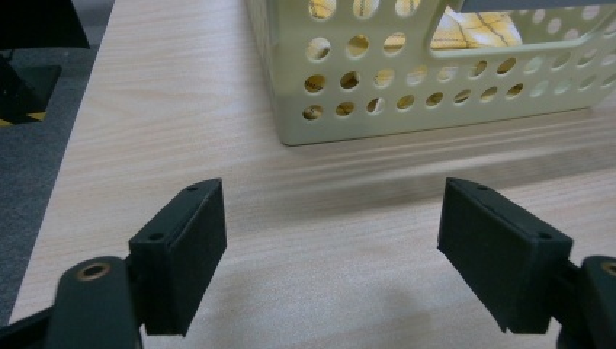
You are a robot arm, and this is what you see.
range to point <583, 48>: 14.2 cm.
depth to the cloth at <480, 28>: 18.8 cm.
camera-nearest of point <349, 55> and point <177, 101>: Point <349, 55>.
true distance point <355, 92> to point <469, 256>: 8.0 cm.
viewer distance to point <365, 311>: 10.9 cm.
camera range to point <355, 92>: 13.5 cm.
